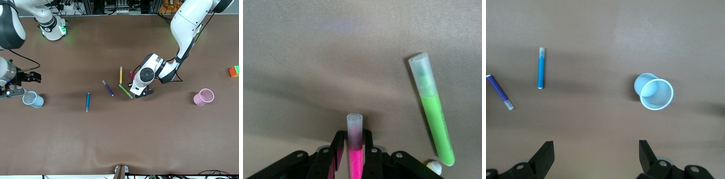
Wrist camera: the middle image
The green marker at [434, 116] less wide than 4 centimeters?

yes

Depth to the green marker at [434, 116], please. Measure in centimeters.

Roughly 13.6 centimeters from the viewpoint.

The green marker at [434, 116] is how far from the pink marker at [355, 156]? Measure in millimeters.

90 millimeters or so.

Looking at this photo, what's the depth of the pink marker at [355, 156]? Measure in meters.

Its depth is about 0.154 meters.

